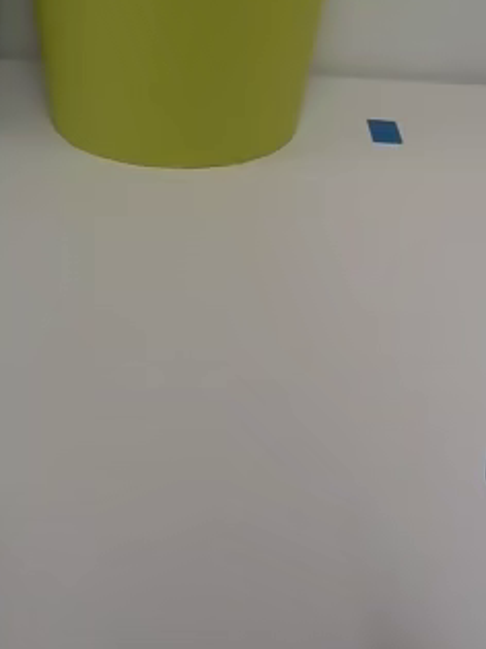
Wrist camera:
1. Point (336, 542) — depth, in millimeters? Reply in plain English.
In this image, the depth of point (336, 542) is roughly 252mm.
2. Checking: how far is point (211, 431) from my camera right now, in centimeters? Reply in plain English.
From where the picture was taken, point (211, 431) is about 28.4cm away.
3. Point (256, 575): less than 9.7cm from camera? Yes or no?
No.
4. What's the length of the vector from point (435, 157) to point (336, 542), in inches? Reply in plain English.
The distance of point (435, 157) from point (336, 542) is about 11.8in.
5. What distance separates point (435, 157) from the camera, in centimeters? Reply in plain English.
Relative to the camera, point (435, 157) sits at a depth of 48.6cm.
